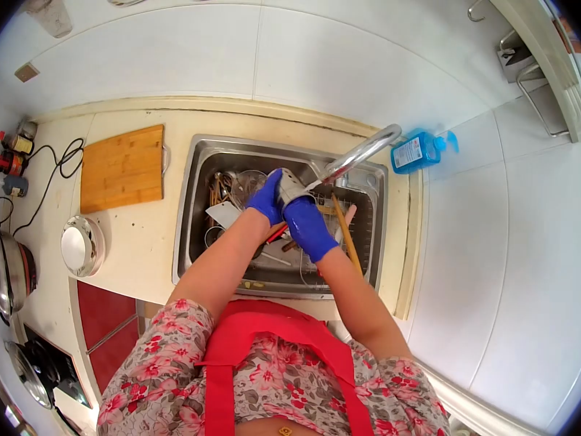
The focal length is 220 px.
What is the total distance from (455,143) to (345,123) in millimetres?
331

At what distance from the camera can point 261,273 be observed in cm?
77.5

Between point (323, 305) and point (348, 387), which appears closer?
point (348, 387)

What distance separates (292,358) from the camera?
0.24 meters

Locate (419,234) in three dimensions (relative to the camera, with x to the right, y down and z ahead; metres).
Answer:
(0.415, 0.051, 0.634)

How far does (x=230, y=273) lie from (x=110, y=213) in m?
0.48

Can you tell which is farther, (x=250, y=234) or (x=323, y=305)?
(x=323, y=305)

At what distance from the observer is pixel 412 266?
63.5cm

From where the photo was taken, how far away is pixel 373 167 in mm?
675

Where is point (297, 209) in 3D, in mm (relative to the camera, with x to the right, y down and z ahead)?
(13, -17, 437)

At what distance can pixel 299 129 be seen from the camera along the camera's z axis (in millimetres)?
645

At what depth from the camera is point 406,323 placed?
596mm

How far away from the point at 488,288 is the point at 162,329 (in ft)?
2.09

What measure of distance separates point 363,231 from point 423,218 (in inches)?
8.14

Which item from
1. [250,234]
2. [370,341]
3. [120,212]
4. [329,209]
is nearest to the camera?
[370,341]

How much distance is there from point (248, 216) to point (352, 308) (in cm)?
25.4

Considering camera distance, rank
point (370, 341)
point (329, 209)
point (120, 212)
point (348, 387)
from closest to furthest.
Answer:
point (348, 387), point (370, 341), point (120, 212), point (329, 209)

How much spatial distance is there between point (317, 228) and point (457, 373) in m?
0.52

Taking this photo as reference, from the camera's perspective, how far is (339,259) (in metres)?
0.40

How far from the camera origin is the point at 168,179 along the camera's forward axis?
21.84 inches

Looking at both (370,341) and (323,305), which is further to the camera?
(323,305)

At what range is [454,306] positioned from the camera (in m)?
0.44

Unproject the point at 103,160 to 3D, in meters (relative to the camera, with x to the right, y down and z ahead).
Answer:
(-0.583, -0.183, 0.500)
